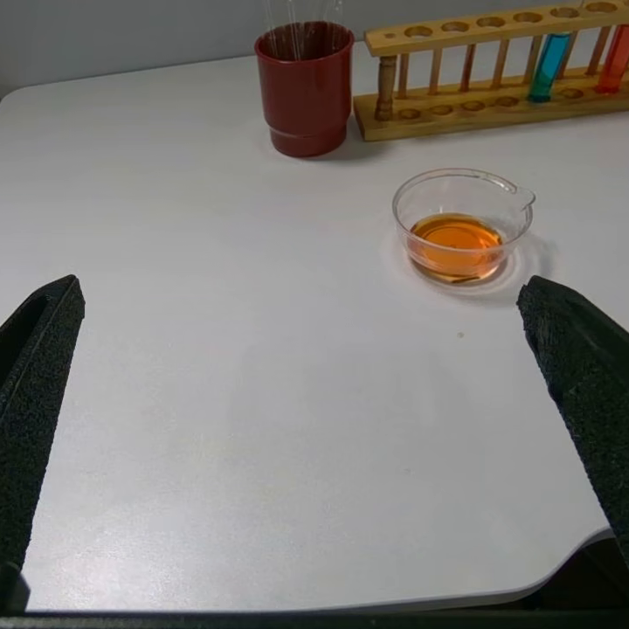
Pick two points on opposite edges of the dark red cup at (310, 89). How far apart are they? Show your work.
Real span ≈ 7.5 cm
Opposite edges: (261, 89), (350, 89)
Apparent span = 350 - 261 = 89 px
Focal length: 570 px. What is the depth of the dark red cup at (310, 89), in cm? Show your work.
Depth = focal length · real span / apparent span = 570 · 7.5 / 89 = 48.0 cm
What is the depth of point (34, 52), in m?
0.66
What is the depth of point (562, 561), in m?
0.26
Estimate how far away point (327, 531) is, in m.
0.28
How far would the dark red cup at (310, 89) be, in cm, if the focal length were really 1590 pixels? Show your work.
Depth = focal length · real span / apparent span = 1590 · 7.5 / 89 = 134.0 cm
